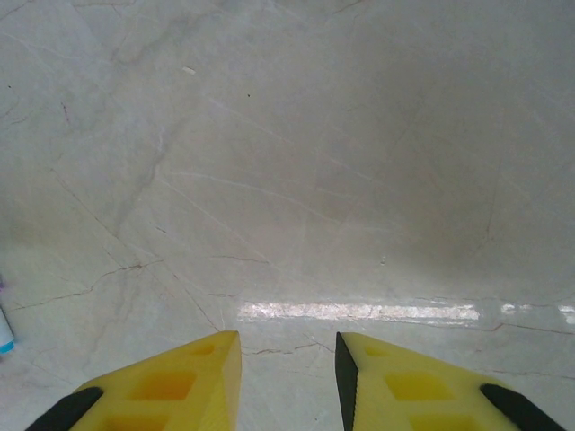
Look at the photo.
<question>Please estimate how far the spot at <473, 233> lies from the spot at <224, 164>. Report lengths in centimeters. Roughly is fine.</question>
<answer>8</answer>
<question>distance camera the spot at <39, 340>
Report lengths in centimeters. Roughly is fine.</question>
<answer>20</answer>
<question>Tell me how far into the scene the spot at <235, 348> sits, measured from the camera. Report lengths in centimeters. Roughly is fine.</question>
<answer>8</answer>
